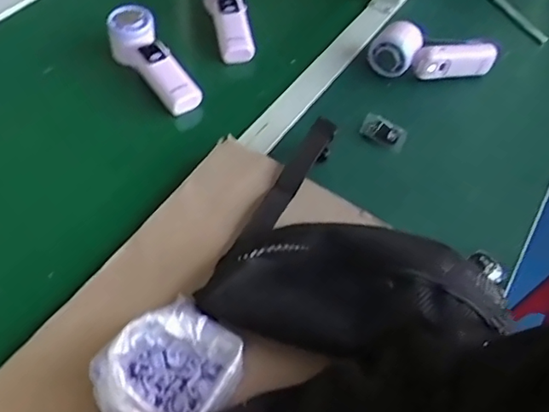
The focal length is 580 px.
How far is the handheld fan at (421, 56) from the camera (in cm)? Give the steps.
Edges: (368, 47), (497, 57)
Physical size ≈ 18.0 cm
Size in pixels = sqrt((497 - 368)^2 + (57 - 47)^2) = 129 px
Depth = focal length * physical size / size in pixels = 580 * 18.0 / 129 = 80.9 cm
